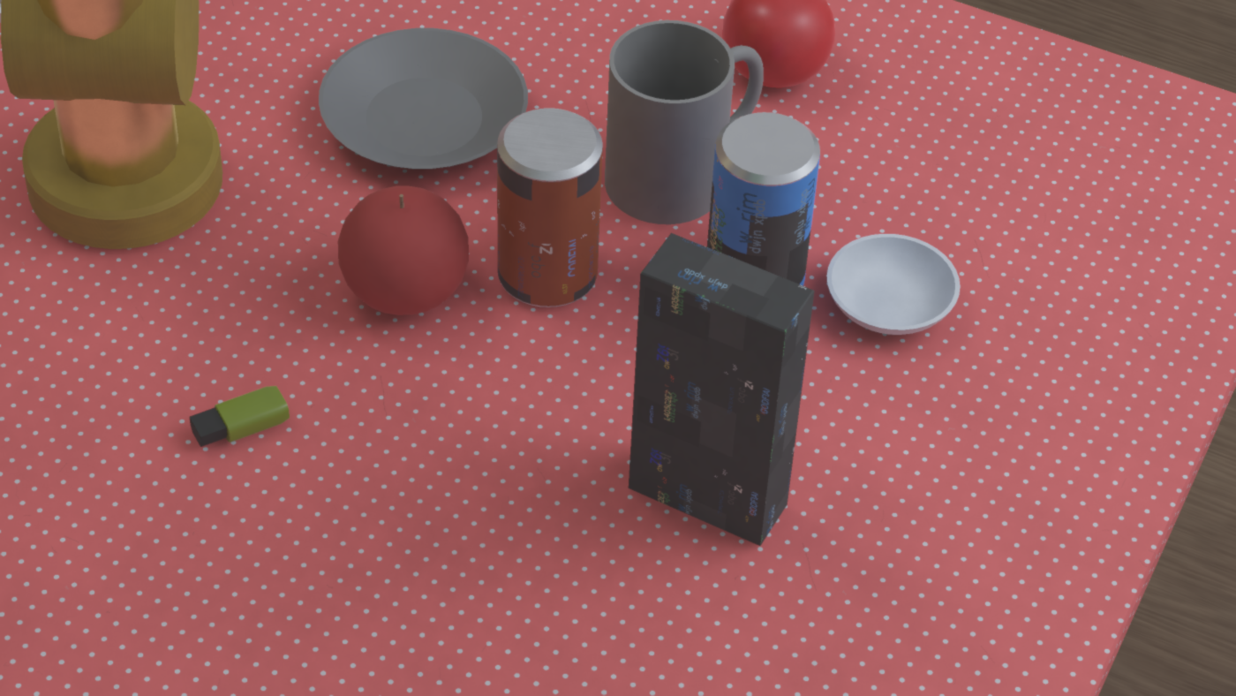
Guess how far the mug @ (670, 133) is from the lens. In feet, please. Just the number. 5.6
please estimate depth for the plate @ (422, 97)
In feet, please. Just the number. 6.1
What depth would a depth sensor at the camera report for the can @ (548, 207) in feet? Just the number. 5.4
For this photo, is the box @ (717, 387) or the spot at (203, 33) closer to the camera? box @ (717, 387)
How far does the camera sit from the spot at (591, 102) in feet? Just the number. 6.1
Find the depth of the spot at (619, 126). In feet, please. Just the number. 5.7
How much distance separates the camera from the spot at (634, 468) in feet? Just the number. 5.3
